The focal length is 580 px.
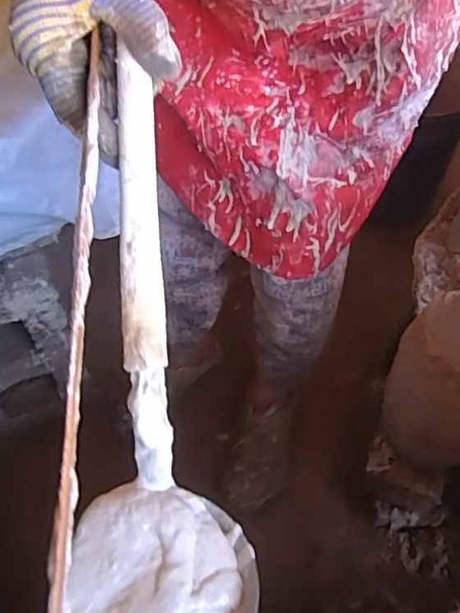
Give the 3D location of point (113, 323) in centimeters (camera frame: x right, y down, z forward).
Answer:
(-20.3, 2.8, 102.3)

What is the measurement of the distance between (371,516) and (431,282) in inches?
16.18

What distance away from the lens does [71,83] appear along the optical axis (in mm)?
302

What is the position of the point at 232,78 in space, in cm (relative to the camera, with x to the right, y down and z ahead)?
(0.3, -22.5, 55.7)

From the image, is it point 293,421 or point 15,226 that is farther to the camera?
point 293,421

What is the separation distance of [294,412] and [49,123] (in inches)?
26.33

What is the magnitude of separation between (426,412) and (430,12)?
0.460m

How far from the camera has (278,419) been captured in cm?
104.8

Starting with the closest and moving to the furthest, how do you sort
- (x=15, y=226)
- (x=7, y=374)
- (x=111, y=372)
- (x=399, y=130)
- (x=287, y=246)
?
(x=399, y=130) → (x=287, y=246) → (x=15, y=226) → (x=7, y=374) → (x=111, y=372)

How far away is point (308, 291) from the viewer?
2.223 feet

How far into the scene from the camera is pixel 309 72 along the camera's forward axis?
539 millimetres

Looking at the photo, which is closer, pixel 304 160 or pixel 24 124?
pixel 304 160

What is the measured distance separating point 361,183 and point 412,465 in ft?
1.537

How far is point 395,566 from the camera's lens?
3.069 ft

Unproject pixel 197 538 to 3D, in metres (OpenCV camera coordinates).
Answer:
(-0.015, 0.112, 0.288)

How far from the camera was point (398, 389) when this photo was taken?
2.481 ft

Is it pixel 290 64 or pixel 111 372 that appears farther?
pixel 111 372

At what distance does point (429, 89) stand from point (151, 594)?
1.539 feet

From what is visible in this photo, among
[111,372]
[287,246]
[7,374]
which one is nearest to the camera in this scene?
[287,246]

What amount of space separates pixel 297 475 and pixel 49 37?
2.921 ft

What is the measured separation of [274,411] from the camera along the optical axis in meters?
1.021

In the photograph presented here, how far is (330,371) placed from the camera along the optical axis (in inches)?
42.64

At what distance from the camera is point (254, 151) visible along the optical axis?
559 mm
